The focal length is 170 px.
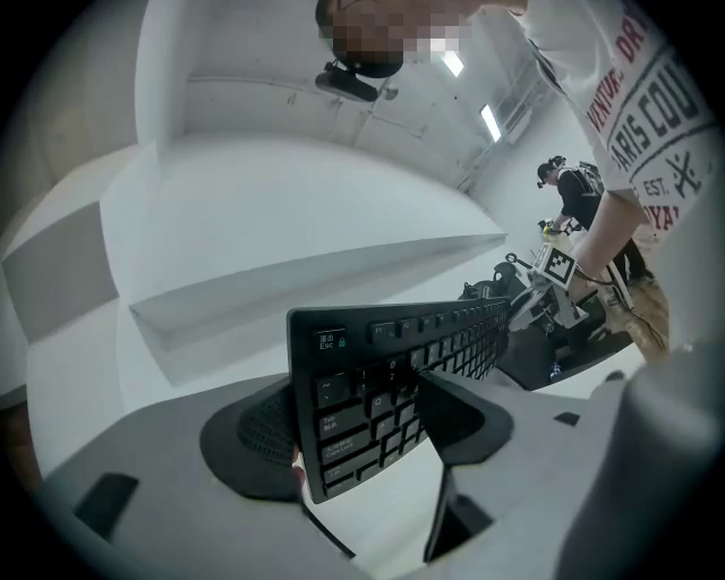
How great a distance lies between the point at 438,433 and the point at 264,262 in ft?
1.43

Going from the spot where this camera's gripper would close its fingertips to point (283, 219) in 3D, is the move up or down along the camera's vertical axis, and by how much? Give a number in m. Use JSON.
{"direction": "up", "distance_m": 0.263}

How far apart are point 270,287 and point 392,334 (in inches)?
18.36

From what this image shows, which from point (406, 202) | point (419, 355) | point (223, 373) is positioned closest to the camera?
point (419, 355)

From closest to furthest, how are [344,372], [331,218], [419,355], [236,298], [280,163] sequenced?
1. [344,372]
2. [419,355]
3. [236,298]
4. [331,218]
5. [280,163]

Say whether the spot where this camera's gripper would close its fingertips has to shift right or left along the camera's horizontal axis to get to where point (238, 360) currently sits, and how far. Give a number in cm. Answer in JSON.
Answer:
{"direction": "left", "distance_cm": 32.8}

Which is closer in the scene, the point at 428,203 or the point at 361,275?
the point at 361,275

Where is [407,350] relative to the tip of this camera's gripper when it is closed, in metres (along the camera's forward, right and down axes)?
(-0.006, 0.020, -0.014)

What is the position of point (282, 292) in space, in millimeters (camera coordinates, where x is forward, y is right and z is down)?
(507, -253, 12)

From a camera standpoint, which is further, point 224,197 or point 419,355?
point 224,197

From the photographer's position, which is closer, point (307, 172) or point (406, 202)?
point (307, 172)

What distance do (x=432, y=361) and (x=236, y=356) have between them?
0.47 meters

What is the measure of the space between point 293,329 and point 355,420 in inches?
2.62

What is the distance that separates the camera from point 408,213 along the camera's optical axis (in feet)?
2.75

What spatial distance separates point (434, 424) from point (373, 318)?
76 millimetres

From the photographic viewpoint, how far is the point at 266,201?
48.1cm

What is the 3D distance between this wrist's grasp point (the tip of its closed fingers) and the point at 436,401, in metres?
0.04

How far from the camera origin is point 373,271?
0.71m

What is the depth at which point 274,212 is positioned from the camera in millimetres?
467

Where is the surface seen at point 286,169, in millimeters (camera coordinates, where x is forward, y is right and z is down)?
(636, -345, -536)

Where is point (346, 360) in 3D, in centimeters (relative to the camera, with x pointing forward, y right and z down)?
(8.5, -0.9, 3.7)

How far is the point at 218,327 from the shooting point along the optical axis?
1.240ft

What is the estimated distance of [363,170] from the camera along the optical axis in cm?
95.4

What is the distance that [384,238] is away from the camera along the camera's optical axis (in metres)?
0.62

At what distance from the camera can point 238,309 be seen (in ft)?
1.40

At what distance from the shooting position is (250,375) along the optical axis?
0.36m

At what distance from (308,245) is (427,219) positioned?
2.423 feet
